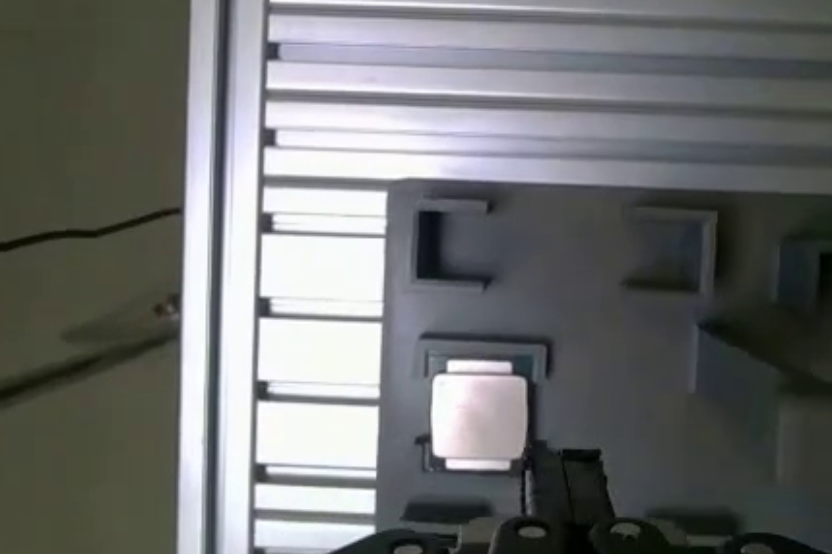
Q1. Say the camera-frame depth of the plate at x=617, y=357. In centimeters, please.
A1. about 35.0 cm

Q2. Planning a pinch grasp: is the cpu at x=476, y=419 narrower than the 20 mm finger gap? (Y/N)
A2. N

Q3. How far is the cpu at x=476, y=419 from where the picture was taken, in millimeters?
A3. about 336 mm

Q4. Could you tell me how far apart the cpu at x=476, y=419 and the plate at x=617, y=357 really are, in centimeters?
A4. about 7.0 cm

